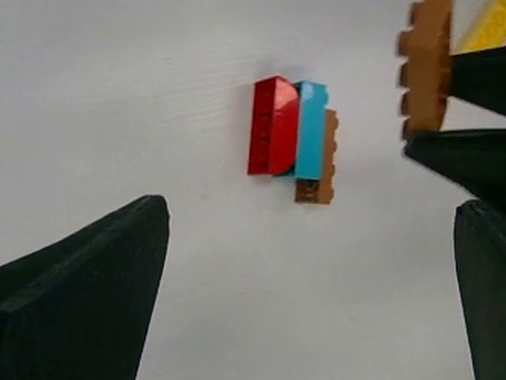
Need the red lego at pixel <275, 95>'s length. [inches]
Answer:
Approximately 2.4in
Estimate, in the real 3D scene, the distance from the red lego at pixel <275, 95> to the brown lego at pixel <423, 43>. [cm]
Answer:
Approximately 19.2cm
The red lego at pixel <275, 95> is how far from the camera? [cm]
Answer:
Approximately 37.6cm
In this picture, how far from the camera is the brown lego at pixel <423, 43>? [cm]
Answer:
Approximately 19.5cm
